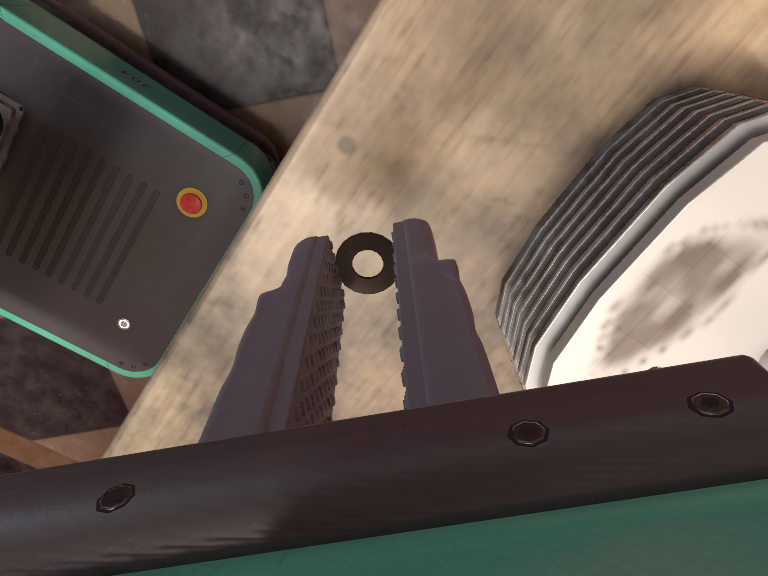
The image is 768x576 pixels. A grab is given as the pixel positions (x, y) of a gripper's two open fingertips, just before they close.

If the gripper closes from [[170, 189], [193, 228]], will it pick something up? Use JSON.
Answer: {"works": false, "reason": "slips"}

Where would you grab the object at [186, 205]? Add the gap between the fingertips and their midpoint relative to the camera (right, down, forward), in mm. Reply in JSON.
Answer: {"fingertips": [[178, 189], [206, 214]], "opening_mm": 56, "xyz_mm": [-298, -134, 905]}

